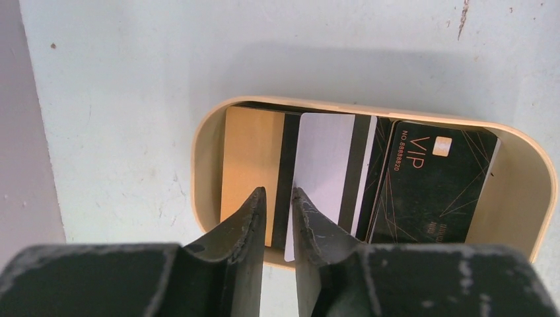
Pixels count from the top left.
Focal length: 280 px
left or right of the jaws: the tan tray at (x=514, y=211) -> right
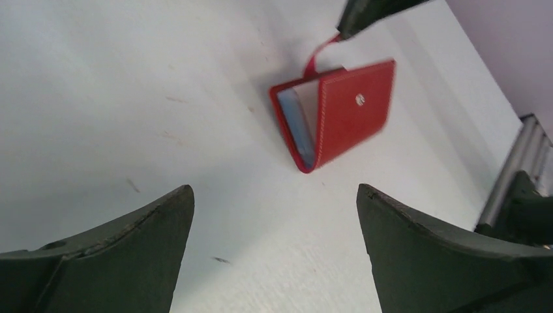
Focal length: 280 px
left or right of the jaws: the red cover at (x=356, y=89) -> right
